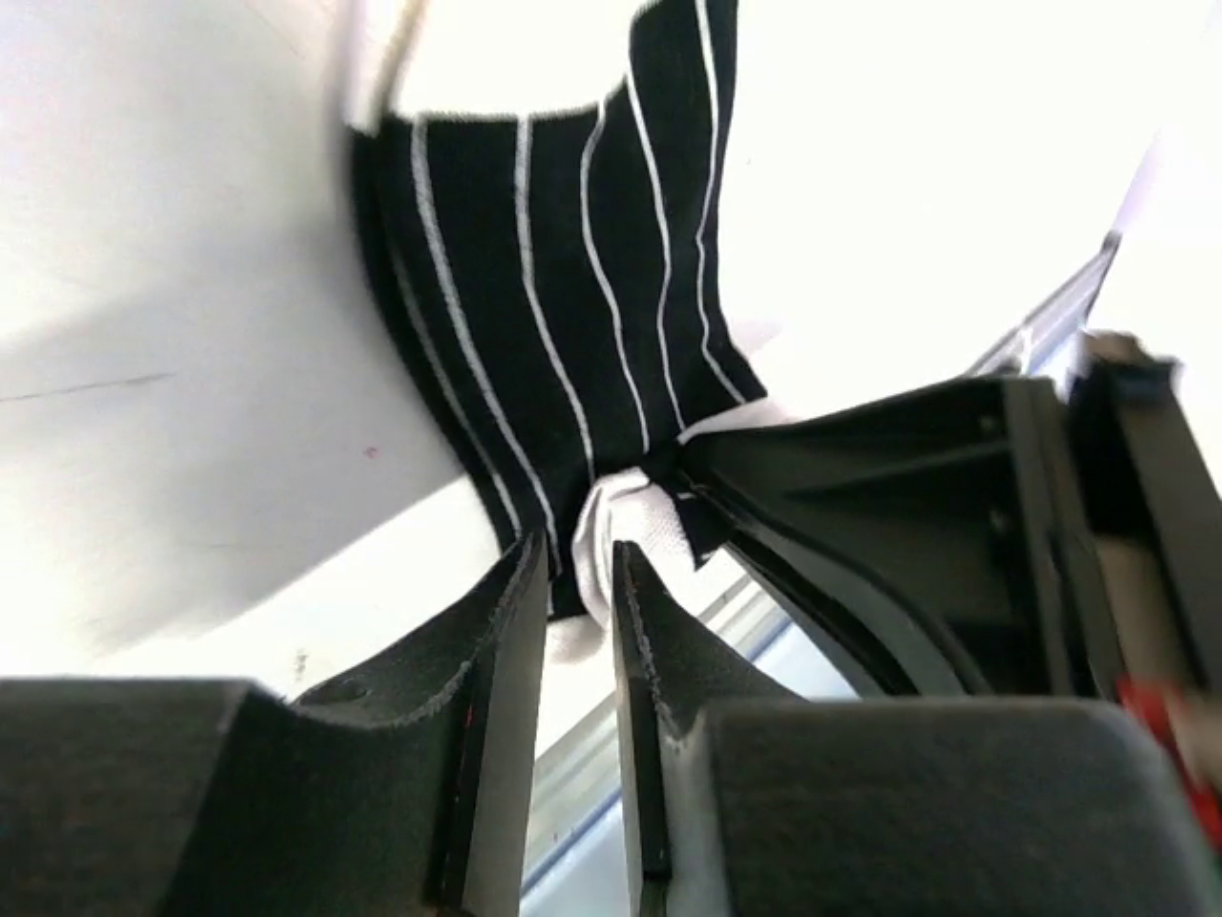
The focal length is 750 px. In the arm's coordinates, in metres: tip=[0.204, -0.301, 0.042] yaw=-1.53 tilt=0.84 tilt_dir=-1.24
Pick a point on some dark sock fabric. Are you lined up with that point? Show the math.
Dark sock fabric: at (520, 256)
Spot straight below the gripper: (485, 486)
Gap right in the image ≈ 0.011 m
Gap up in the image ≈ 0.051 m
Image right, in the arm's axes = (cos(yaw), sin(yaw)) = (cos(-1.53), sin(-1.53)) = (0.041, -0.999)
Image up, in the arm's axes = (-sin(yaw), cos(yaw)) = (0.999, 0.041)
Move = gap right · image right + gap up · image up = 0.011 · (0.041, -0.999) + 0.051 · (0.999, 0.041) = (0.051, -0.009) m
Goal = tip + move = (0.204, -0.301) + (0.051, -0.009) = (0.255, -0.310) m
Length of the move = √(0.051² + (-0.009)²) = 0.052 m
Lined up (within 0.02 m)? 0.052 ≥ 0.02, so no
